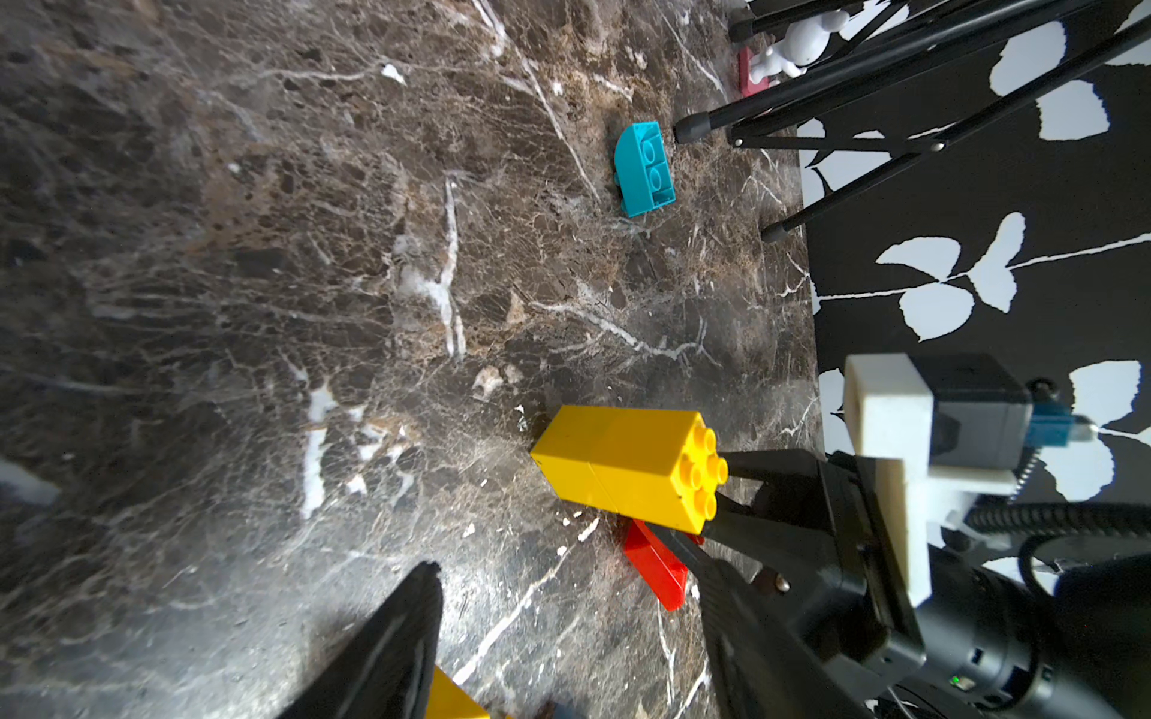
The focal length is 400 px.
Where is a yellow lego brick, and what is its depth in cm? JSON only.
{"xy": [657, 468], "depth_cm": 14.9}
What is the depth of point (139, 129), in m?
0.11
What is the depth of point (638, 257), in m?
0.28
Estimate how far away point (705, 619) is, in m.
0.09
